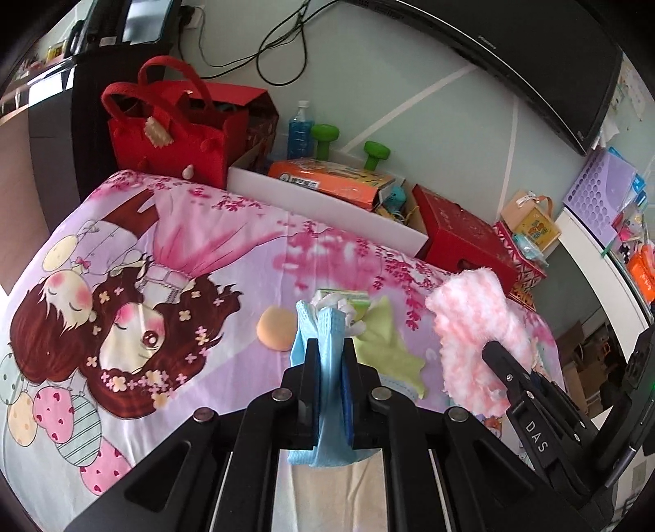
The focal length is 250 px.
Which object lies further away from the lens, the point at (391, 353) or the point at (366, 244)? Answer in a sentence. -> The point at (366, 244) is farther.
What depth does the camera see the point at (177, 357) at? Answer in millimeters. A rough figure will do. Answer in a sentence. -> It's 209 mm away.
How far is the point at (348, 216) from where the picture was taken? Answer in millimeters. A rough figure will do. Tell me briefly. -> 455 mm or so.
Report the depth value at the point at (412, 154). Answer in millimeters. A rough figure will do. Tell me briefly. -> Roughly 639 mm.
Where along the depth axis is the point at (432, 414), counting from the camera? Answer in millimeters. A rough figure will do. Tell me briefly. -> Close to 69 mm.
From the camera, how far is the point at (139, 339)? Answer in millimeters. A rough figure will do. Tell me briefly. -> Looks like 201 mm.
